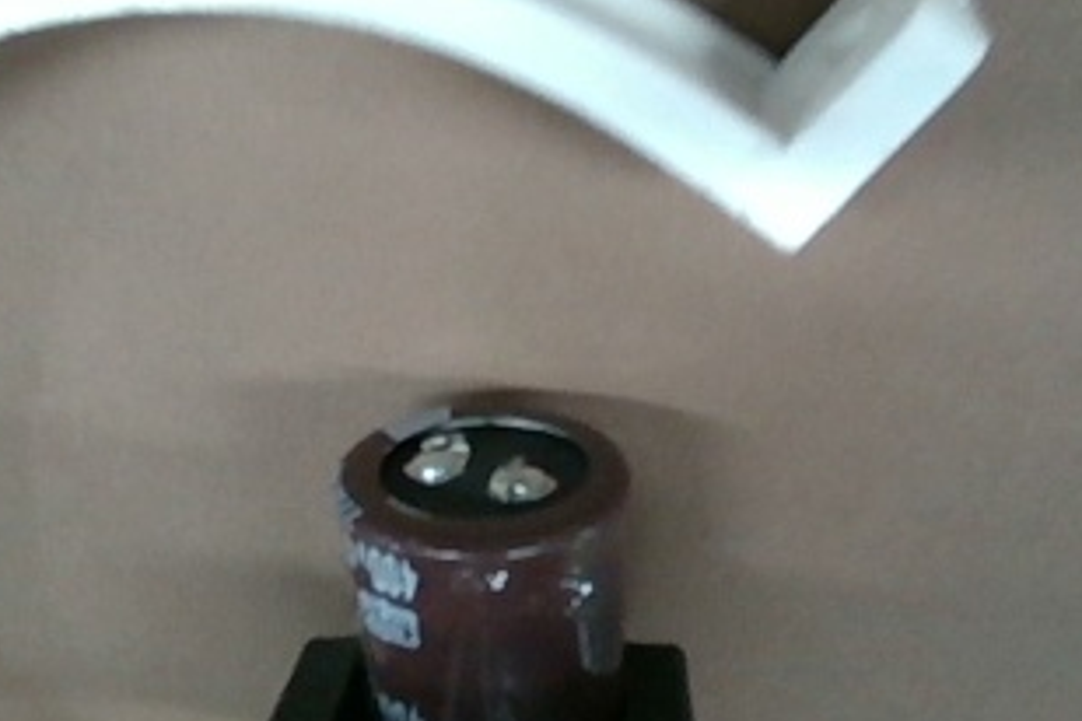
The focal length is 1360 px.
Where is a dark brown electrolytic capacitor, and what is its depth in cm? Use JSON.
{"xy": [481, 512], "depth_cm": 13.4}
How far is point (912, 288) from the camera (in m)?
0.149
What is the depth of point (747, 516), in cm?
16.0
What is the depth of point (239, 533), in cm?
16.4
